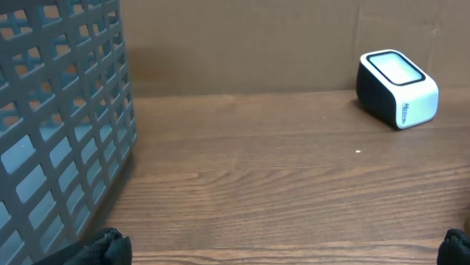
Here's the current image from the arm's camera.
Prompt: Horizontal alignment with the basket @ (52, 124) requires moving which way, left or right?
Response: My answer: left.

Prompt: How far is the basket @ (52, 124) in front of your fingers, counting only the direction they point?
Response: 13.7 cm more.

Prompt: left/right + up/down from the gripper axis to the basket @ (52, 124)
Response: You'd move 16.3 cm left and 2.0 cm down.

